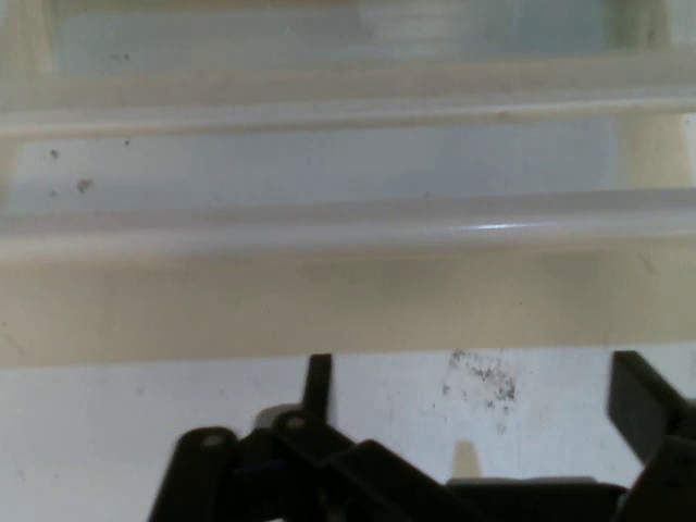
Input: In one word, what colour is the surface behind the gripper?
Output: White
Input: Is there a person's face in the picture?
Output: No, there isn't.
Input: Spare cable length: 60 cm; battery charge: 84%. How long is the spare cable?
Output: 60 cm
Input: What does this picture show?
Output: A black gripper is in front of pale horizontal bars and a white surface with some dark specks and smudges.
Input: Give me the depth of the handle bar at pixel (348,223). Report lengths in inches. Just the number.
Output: 10.0
